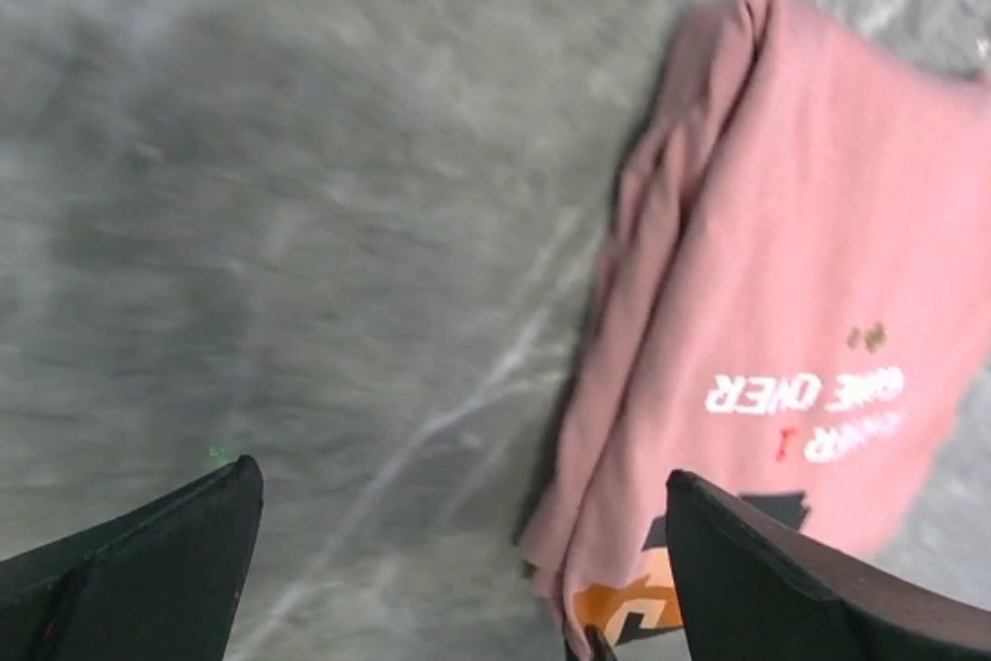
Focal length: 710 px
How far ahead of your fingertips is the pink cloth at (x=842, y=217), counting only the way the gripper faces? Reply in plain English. Looking down the gripper's axis, the fingertips are behind the pink cloth at (x=842, y=217) by 101 mm.
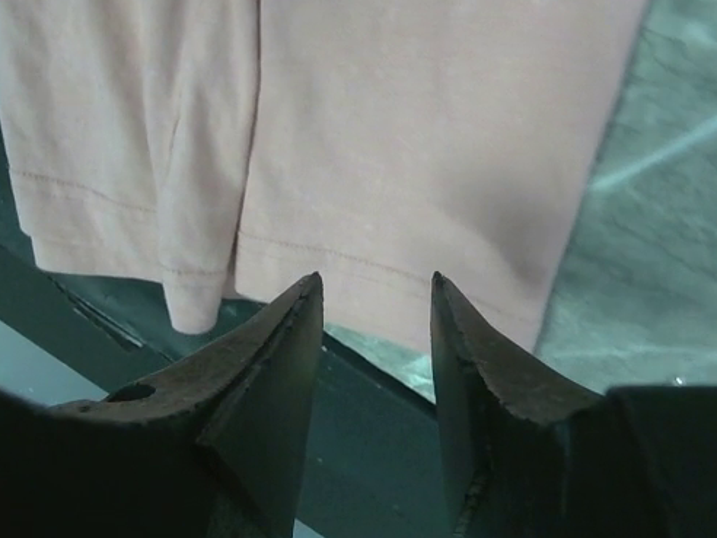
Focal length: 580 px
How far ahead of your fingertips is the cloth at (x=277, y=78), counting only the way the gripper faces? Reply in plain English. Looking down the gripper's axis, the fingertips are behind the cloth at (x=277, y=78) by 85 mm.
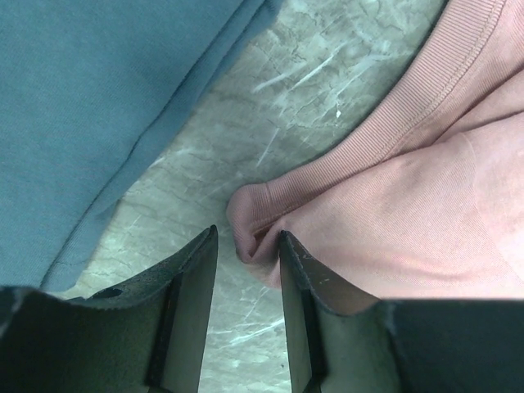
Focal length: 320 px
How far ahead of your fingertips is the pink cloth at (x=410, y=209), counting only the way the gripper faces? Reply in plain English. Looking down the gripper's axis, the fingertips are behind the pink cloth at (x=410, y=209) by 16 mm.
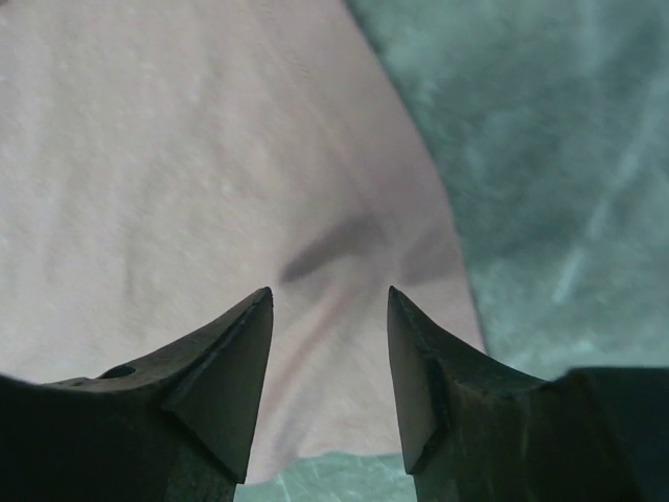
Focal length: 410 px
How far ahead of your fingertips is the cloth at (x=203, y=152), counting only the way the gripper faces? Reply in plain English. Looking down the gripper's axis, the fingertips are behind the cloth at (x=203, y=152) by 38 mm.
